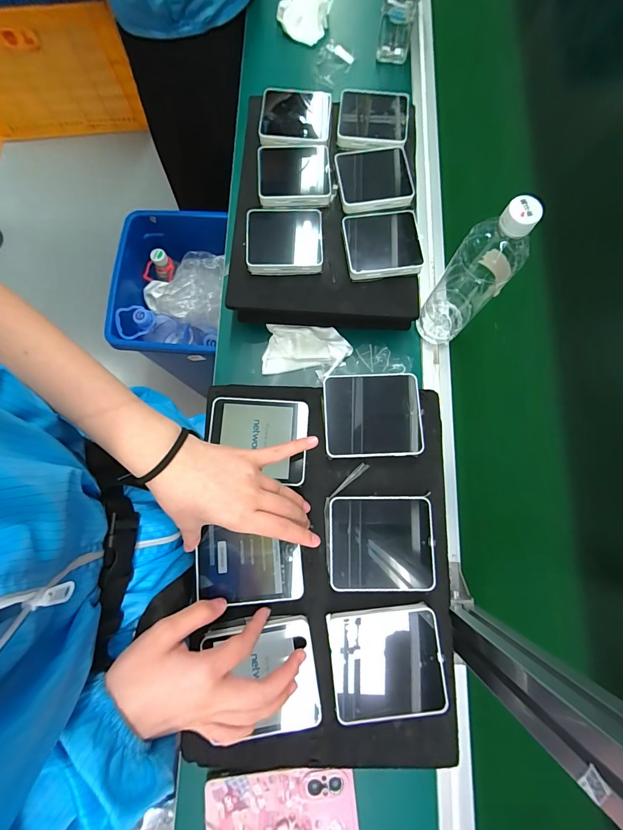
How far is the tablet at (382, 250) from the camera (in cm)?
47.7
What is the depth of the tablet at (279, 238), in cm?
47.4
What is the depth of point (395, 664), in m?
0.32
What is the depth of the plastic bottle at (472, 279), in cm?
42.5
